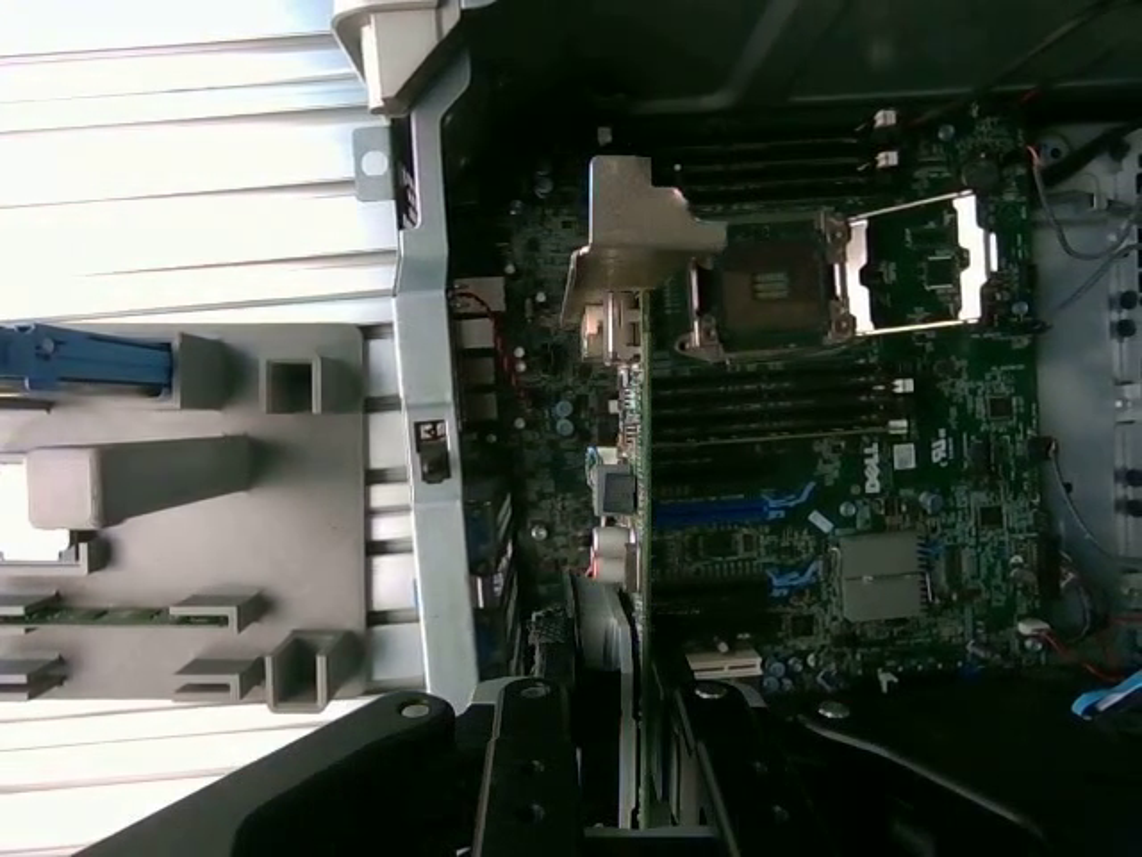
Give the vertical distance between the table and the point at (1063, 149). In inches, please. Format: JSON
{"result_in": 0.0}
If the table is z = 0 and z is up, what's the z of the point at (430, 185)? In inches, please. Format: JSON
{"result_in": 6.0}
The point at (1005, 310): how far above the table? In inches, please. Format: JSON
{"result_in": 0.6}
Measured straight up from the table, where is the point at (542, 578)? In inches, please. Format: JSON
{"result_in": 0.6}
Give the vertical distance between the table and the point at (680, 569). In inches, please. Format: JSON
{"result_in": 0.6}
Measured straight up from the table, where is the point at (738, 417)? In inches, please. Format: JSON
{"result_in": 0.7}
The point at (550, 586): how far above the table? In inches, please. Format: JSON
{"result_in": 0.6}
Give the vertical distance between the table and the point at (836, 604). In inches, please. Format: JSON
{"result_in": 0.6}
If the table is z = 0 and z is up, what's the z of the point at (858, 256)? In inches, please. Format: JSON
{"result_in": 1.1}
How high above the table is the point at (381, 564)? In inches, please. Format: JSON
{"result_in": 0.0}
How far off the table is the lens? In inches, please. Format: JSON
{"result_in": 15.3}
